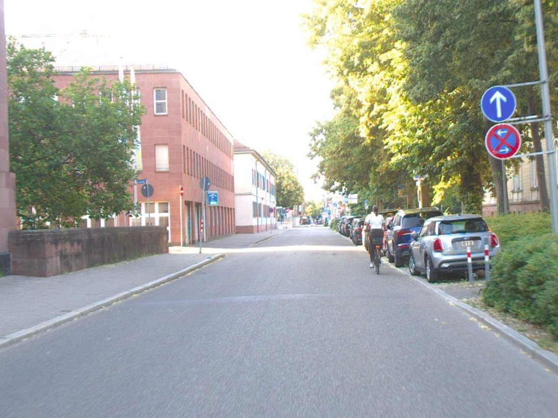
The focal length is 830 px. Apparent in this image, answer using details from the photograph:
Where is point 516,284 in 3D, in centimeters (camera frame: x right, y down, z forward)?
(350, 106, 1197)

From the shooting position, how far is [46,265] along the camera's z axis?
2082 centimetres

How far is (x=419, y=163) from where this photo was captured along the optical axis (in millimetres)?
35869

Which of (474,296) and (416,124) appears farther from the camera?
(416,124)

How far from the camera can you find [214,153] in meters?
64.2

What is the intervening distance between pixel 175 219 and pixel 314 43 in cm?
1334

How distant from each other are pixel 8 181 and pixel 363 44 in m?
17.2

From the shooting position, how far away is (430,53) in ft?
76.8

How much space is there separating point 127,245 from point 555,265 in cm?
2096

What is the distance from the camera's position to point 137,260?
98.0ft

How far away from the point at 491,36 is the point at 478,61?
2.33m

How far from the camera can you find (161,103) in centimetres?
4683

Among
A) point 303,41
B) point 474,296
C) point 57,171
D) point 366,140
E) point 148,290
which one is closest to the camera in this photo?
point 474,296

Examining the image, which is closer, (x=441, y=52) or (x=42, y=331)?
(x=42, y=331)

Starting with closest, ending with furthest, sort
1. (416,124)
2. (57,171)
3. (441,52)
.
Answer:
(441,52) → (57,171) → (416,124)

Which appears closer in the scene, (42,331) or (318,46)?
(42,331)

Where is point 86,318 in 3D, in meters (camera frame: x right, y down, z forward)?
(-3.27, 1.77, 14.28)

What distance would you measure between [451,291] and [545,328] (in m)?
6.08

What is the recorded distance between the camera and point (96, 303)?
51.6 ft

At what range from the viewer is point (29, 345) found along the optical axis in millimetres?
10983

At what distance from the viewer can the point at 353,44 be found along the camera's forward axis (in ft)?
110

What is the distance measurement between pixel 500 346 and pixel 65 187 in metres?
23.4

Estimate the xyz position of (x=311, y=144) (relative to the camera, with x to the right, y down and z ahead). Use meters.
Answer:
(2.60, -4.94, 66.28)
